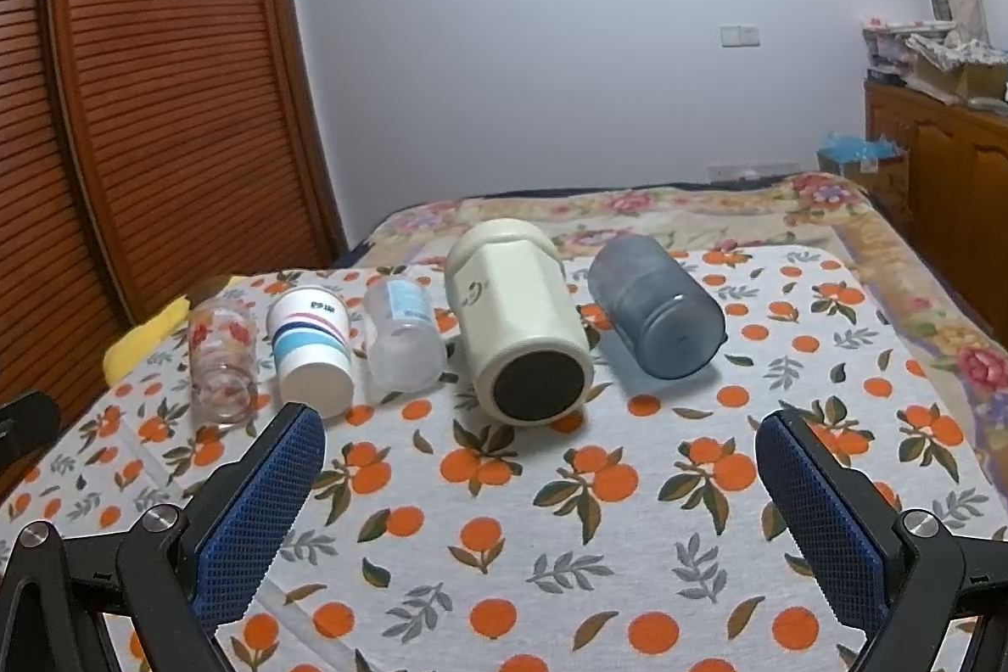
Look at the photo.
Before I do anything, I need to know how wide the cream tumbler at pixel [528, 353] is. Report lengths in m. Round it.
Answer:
Approximately 0.07m
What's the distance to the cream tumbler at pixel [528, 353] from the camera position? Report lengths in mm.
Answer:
Approximately 274mm
